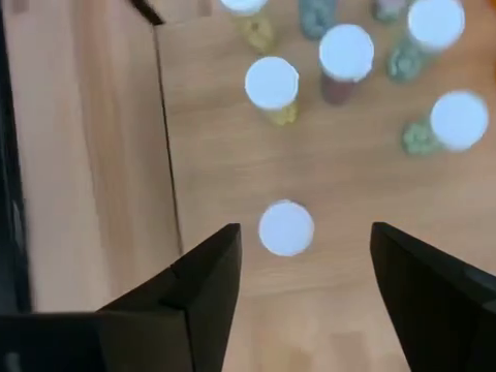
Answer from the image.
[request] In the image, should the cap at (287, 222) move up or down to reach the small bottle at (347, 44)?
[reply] up
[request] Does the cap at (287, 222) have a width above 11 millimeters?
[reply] yes
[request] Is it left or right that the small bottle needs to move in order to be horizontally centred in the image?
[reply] left
